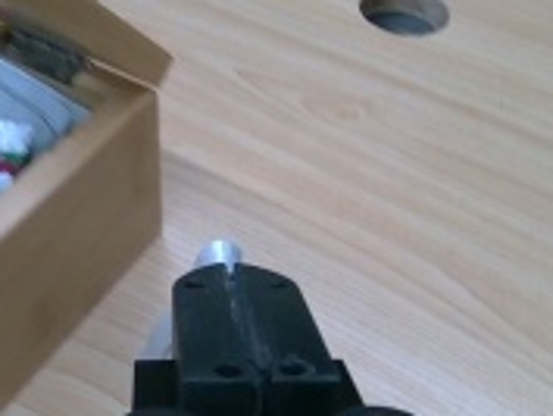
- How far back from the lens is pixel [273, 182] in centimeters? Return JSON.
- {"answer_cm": 30.8}
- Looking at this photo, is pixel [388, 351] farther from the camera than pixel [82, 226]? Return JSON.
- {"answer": true}
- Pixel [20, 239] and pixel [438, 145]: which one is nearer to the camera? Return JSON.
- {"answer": "pixel [20, 239]"}
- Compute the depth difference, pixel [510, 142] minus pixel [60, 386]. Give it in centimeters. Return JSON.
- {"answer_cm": 11.0}
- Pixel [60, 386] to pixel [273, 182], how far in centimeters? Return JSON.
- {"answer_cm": 13.0}
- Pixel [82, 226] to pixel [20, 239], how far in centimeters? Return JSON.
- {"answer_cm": 3.2}
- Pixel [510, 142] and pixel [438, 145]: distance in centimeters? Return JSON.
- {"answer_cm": 3.4}
